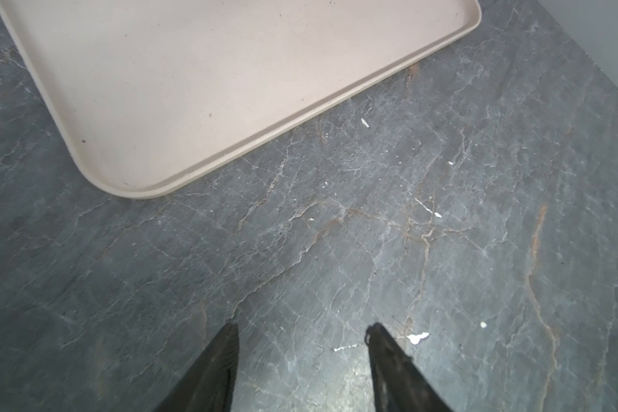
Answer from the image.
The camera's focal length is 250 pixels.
<question>How far apart are the fingertips and the beige tray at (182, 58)? Give it in centimeters.</question>
<answer>Approximately 18.6 cm</answer>
